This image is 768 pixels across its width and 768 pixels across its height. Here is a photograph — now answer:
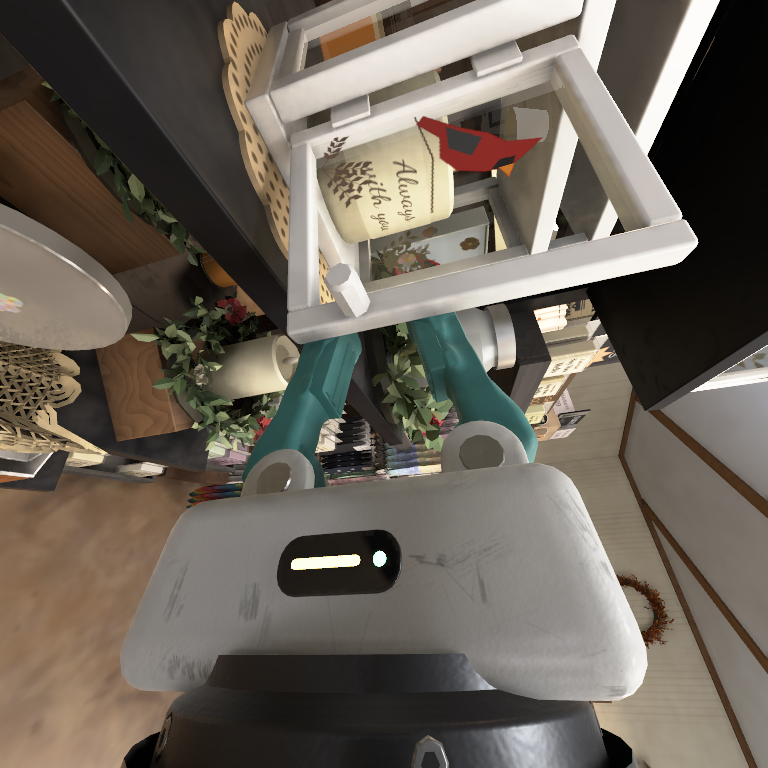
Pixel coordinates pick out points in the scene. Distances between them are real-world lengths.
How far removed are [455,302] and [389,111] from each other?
0.10 meters

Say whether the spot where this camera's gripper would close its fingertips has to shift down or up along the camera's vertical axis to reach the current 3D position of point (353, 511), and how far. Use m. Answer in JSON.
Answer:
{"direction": "down", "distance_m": 0.045}

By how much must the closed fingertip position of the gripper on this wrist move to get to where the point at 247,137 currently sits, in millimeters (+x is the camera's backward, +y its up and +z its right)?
(-8, 81, -57)

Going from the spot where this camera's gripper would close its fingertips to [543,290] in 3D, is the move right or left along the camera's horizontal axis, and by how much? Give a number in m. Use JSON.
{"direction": "right", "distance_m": 0.050}

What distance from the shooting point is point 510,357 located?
11.97 inches

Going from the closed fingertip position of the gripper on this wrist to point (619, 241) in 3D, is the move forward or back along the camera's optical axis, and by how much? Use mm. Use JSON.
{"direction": "back", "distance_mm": 36}

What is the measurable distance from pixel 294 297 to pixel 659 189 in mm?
116

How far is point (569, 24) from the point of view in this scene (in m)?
0.12

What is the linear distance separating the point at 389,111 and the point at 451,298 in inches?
3.87

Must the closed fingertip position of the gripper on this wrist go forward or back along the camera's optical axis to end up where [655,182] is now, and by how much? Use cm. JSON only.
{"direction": "back", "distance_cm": 3.3}

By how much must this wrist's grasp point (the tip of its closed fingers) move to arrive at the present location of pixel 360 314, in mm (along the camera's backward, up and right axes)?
(25, -3, -6)

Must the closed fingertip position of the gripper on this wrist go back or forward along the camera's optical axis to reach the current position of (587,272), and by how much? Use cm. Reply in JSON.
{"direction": "back", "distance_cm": 3.5}

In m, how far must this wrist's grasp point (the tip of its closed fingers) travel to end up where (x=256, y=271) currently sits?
0.06

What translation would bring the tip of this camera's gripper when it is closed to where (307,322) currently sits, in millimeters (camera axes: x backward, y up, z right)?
(19, -4, -25)

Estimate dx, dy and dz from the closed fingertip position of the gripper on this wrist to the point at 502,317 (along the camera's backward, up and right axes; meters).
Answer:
(-0.178, 0.042, 0.119)

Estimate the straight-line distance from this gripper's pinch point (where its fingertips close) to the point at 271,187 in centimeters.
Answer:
9.0

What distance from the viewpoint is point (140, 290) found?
41.8cm

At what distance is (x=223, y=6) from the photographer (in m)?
0.13

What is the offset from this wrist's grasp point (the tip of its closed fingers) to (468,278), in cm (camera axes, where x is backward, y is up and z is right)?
(2.9, 0.8, 2.7)

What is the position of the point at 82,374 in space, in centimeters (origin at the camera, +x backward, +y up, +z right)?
(-33.3, 1.1, -33.6)
